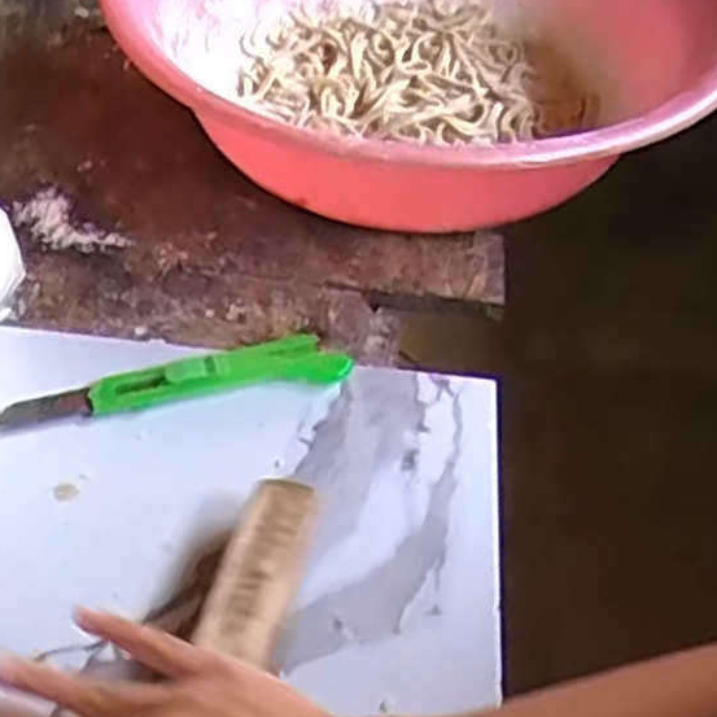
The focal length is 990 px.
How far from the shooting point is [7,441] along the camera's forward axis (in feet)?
1.679

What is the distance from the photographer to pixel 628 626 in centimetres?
190.5

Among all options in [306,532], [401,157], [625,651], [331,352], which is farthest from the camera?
[625,651]

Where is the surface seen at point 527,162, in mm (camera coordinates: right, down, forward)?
(89, -104, 532)

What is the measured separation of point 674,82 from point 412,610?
0.534 m

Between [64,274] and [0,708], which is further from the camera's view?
[64,274]

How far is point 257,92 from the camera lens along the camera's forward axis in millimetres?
731

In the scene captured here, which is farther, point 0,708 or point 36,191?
point 36,191

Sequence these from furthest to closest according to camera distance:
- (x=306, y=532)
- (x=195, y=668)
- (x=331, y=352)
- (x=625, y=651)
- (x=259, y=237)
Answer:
(x=625, y=651), (x=259, y=237), (x=331, y=352), (x=306, y=532), (x=195, y=668)

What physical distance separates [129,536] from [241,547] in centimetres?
7.0

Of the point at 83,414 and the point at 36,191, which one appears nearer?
the point at 83,414

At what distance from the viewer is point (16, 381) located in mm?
540

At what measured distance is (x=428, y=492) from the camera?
1.696 feet

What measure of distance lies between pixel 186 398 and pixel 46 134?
0.274 m

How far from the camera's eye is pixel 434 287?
0.628m

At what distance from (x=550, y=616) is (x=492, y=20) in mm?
1356

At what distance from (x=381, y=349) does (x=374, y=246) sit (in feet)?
0.237

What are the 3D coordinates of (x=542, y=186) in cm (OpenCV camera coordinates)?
(10.5, -9.9, 57.7)

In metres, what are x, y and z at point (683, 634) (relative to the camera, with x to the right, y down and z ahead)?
(0.603, 0.513, 1.900)

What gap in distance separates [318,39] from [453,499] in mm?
421

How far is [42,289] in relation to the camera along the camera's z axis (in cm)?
59.8

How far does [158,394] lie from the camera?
0.530 m

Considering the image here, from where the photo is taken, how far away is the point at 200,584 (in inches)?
18.38
